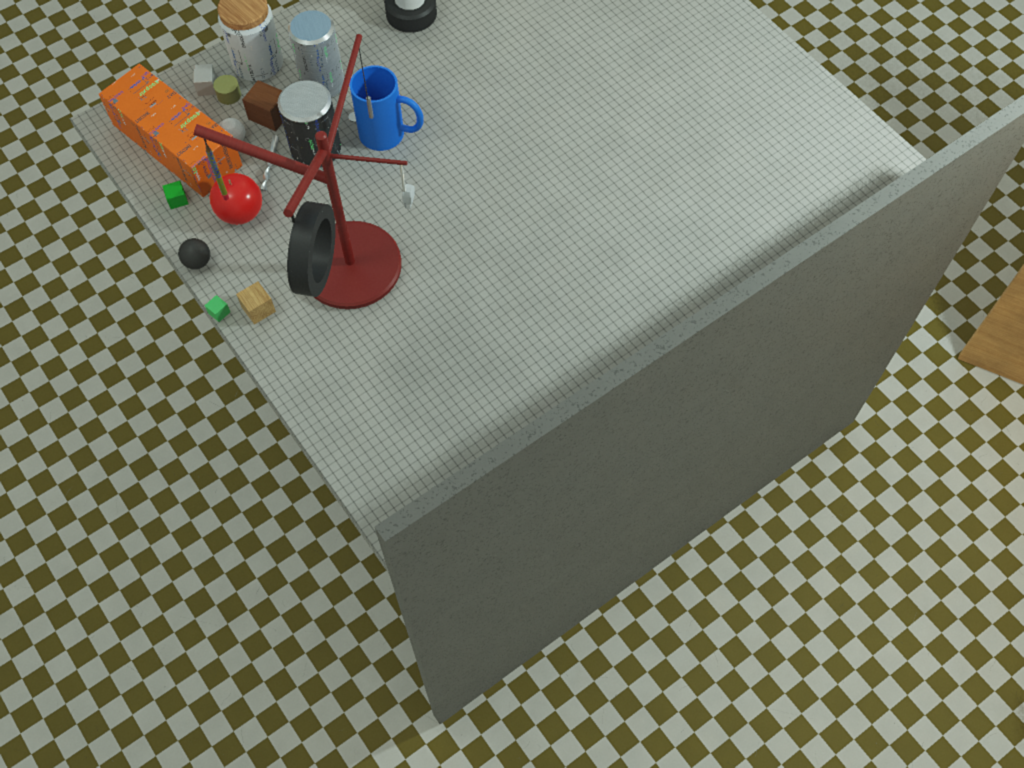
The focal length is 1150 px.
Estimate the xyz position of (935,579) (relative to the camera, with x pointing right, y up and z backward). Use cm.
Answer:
(78.6, -36.3, -214.2)

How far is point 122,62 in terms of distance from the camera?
8.931ft

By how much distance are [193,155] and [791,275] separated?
2.729 ft

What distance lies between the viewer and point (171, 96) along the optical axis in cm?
164.8

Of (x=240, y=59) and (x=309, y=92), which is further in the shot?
(x=240, y=59)

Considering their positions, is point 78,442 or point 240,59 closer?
point 240,59

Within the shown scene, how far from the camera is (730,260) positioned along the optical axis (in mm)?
1601

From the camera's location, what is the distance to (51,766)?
78.47 inches

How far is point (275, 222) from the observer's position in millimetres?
1632

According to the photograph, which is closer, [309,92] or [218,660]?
[309,92]

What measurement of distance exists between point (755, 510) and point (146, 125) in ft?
4.233

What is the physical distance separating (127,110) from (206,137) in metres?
0.326

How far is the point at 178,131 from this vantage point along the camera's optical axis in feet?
5.312

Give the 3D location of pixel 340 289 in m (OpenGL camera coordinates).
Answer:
(-0.233, 0.128, -1.564)

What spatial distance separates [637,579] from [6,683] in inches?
45.30

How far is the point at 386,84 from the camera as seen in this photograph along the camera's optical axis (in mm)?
1652

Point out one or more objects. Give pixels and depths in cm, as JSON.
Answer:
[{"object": "block", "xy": [204, 79], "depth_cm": 171.2}, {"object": "mug", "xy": [384, 110], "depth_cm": 161.5}]

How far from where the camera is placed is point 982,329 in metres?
2.239
